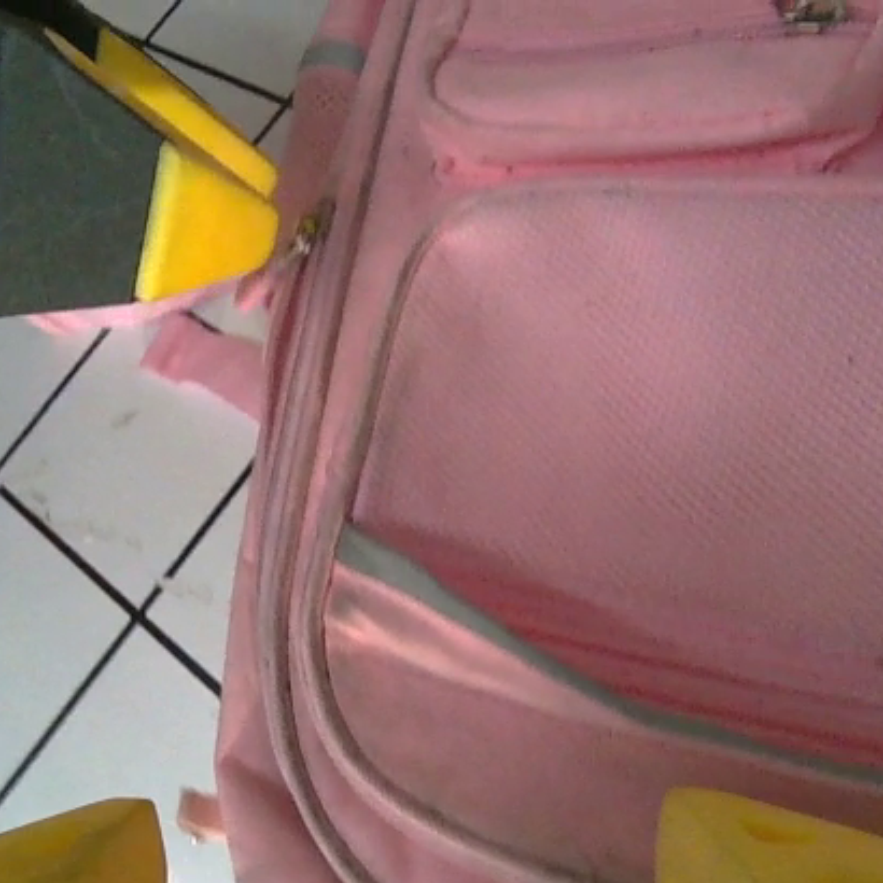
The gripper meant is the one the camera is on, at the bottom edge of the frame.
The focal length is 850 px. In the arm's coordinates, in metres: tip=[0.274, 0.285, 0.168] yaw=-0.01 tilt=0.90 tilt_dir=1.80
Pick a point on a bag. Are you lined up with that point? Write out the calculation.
Bag: pixel (666, 472)
Going straight down, the gripper lands at: (514, 856)
Error right in the image: about 0.036 m
Error up in the image: about 0.069 m
Image right, in the arm's axes = (cos(yaw), sin(yaw)) = (cos(-0.01), sin(-0.01)) = (1.000, -0.010)
Image up, in the arm's axes = (-sin(yaw), cos(yaw)) = (0.010, 1.000)
Move = error right * image right + error up * image up = 0.036 * (1.000, -0.010) + 0.069 * (0.010, 1.000) = (0.037, 0.069) m
Goal = tip + move = (0.274, 0.285) + (0.037, 0.069) = (0.311, 0.354) m
Length of the move = sqrt(0.037^2 + 0.069^2) = 0.078 m
Lined up (within 0.02 m)? 0.078 >= 0.02, so no
